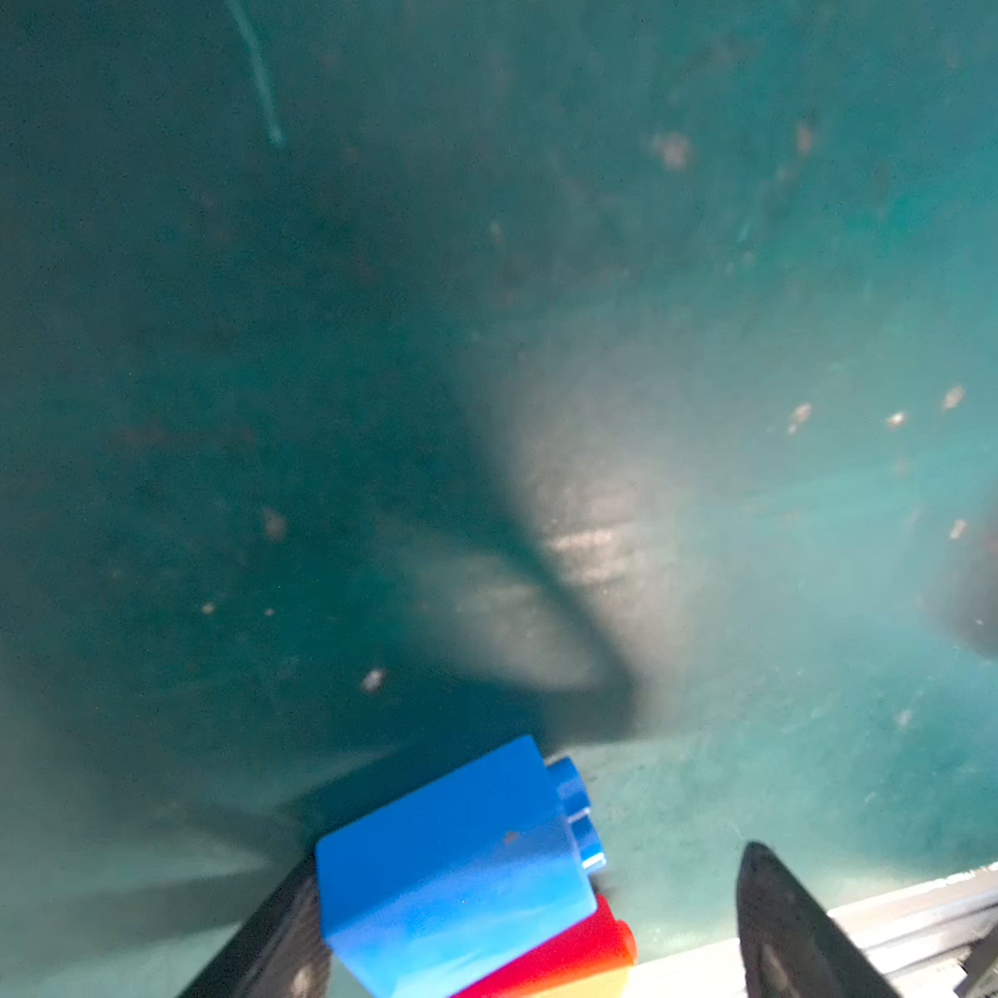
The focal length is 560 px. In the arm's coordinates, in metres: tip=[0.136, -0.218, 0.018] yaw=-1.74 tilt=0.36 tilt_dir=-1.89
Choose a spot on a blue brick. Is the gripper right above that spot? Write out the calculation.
Blue brick: pixel (456, 864)
Where the gripper would land: (532, 856)
Error right in the picture: about -0.013 m
Error up in the picture: about 0.010 m
Picture right, in the arm's axes = (cos(yaw), sin(yaw)) = (cos(-1.74), sin(-1.74)) = (-0.168, -0.986)
Picture up, in the arm's axes = (-sin(yaw), cos(yaw)) = (0.986, -0.168)
Move = error right * picture right + error up * picture up = -0.013 * (-0.168, -0.986) + 0.010 * (0.986, -0.168) = (0.012, 0.011) m
Target = tip + move = (0.136, -0.218) + (0.012, 0.011) = (0.148, -0.207) m
Distance to move = sqrt(0.012^2 + 0.011^2) = 0.016 m
Lined up (within 0.02 m)? 0.016 < 0.02, so yes
